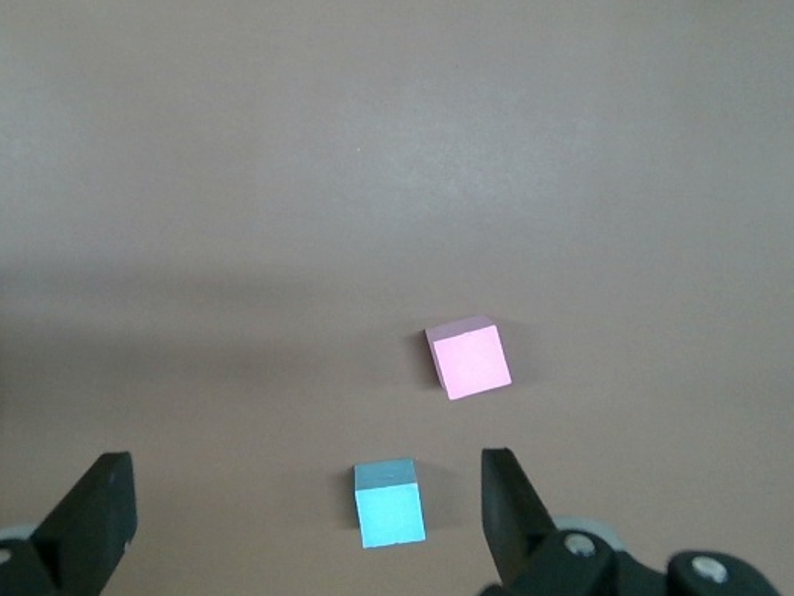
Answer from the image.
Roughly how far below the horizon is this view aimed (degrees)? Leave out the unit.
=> 80
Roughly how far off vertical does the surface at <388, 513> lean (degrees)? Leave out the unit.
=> 89
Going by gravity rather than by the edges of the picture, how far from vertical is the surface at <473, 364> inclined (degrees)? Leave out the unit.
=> 89
